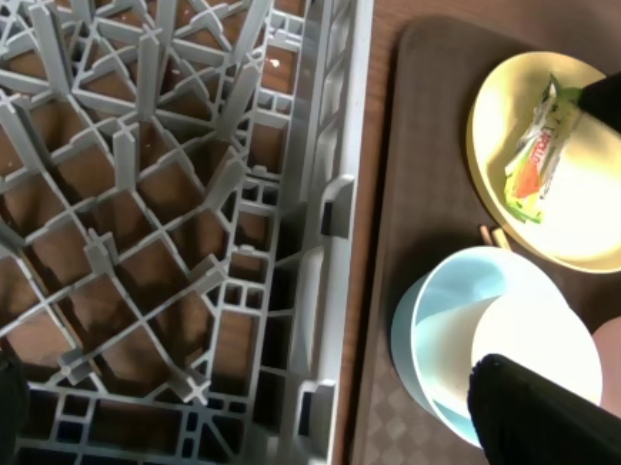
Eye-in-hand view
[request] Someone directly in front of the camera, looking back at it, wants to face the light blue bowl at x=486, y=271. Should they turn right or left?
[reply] left
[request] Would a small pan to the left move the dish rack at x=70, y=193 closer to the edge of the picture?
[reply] no
